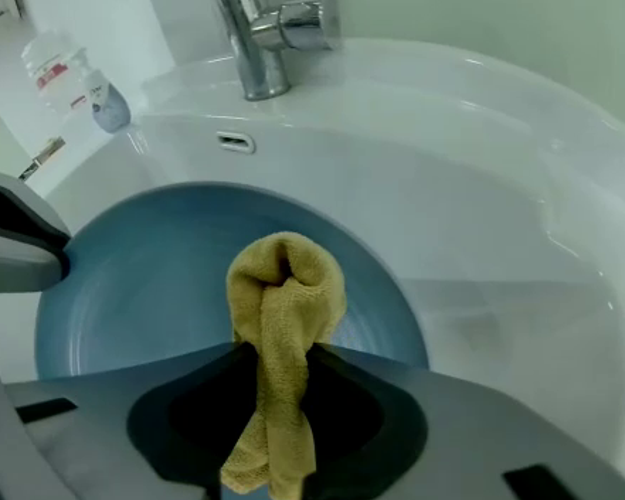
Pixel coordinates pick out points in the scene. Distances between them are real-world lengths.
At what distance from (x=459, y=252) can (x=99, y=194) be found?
0.48 m

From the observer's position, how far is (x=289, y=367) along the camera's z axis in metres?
0.08

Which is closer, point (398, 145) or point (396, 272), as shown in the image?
point (398, 145)

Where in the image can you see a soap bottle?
(75, 84)

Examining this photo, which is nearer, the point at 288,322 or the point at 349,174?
the point at 288,322

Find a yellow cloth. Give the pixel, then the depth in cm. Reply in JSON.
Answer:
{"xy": [279, 309], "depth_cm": 8.5}

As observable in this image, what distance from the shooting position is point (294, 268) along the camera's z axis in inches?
3.68

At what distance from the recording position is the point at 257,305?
0.302 ft

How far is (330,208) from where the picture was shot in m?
0.15

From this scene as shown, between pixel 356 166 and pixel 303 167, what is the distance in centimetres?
4.0

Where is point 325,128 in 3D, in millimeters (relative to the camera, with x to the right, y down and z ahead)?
(10, -81, 132)

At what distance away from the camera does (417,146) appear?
0.11 metres

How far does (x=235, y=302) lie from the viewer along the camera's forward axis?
0.09 m

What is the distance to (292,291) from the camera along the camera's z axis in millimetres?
88

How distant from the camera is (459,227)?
109mm

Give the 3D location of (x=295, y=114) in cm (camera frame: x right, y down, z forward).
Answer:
(-1.1, -10.5, 14.8)

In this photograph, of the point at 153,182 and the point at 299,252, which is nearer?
the point at 299,252

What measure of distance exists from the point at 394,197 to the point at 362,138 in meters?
0.04

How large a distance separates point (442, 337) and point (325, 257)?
126 millimetres
